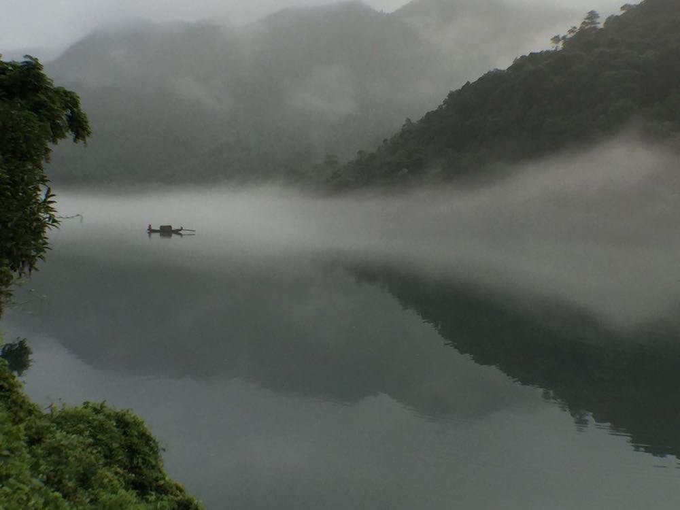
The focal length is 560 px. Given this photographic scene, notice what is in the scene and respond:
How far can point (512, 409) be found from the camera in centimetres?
1917

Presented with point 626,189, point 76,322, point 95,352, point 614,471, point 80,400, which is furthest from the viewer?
point 626,189

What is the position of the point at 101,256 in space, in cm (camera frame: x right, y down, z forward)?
(-2244, 10, 5272)

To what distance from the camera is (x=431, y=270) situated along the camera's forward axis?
46906 millimetres

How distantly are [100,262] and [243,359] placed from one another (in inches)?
1212

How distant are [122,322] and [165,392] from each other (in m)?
11.5

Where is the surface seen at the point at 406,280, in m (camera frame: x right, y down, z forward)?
(5.09, 1.94, 42.53)

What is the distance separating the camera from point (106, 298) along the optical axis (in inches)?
1378

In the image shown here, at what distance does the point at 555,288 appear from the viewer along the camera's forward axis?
3938 cm

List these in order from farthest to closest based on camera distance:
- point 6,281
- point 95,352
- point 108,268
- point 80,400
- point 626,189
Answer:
point 626,189
point 108,268
point 95,352
point 80,400
point 6,281

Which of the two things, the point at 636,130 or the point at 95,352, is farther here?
the point at 636,130

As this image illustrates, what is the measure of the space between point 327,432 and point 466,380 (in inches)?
295

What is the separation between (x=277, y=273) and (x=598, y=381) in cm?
2789

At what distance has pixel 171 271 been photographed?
4438 cm

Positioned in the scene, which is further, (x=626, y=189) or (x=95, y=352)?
(x=626, y=189)

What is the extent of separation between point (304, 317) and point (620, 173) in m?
61.9

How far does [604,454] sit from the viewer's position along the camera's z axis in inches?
623

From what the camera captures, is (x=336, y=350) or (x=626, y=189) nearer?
(x=336, y=350)

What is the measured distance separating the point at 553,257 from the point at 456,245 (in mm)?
12837

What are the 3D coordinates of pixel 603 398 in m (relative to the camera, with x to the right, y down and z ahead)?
(9.53, 5.20, 20.25)

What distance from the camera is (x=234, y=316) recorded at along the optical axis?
30.8 meters

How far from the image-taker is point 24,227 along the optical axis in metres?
6.20

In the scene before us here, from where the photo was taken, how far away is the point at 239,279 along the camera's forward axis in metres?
41.4
